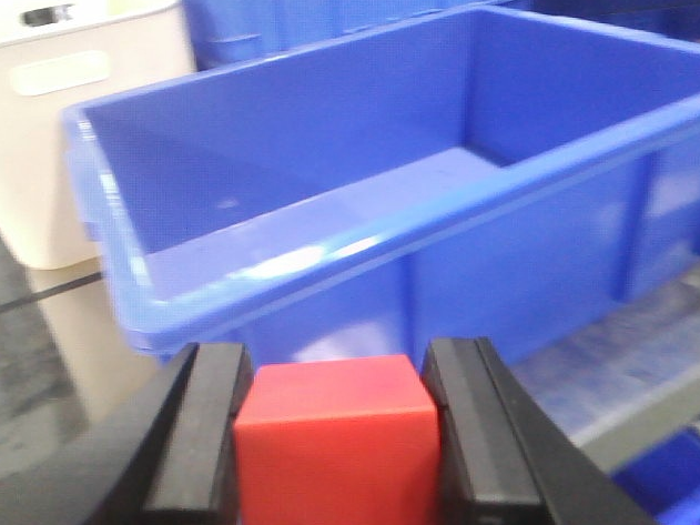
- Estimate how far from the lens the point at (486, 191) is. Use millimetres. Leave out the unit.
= 297
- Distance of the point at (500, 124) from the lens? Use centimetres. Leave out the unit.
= 65.5
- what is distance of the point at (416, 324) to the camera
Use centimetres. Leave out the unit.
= 32.8
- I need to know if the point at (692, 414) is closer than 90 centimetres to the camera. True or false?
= true
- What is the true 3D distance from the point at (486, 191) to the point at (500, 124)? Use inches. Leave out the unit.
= 15.6
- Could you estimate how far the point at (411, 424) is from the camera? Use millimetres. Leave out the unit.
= 93
